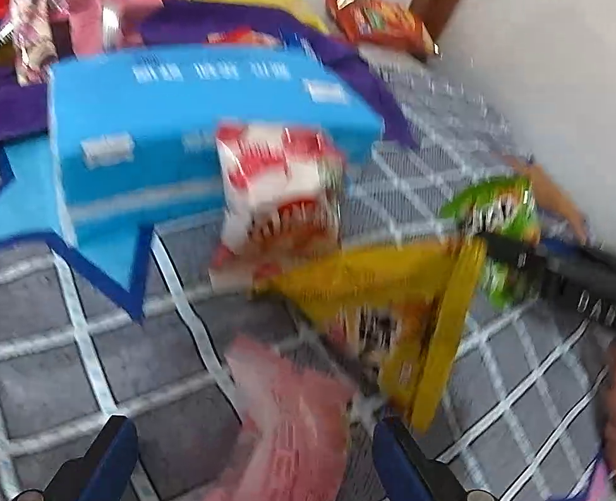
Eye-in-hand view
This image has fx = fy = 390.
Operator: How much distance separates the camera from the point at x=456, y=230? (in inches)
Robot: 9.9
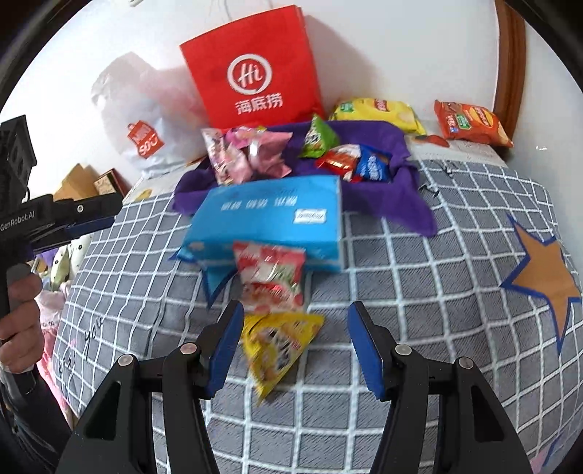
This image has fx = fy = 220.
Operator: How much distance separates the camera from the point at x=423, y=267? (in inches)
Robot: 7.8
